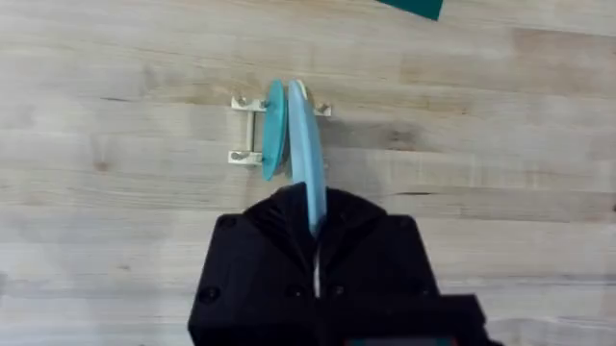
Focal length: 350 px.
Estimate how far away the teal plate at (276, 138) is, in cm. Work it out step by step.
True size: about 10.5 cm
Edge pixels: (270, 179), (279, 80)
Size in the image = sqrt((279 - 270)^2 + (179 - 80)^2) = 99 px
Distance = focal length * true size / size in the image = 350 * 10.5 / 99 = 37.1 cm
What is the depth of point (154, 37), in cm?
44.1
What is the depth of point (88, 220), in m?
0.436
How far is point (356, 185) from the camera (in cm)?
47.4
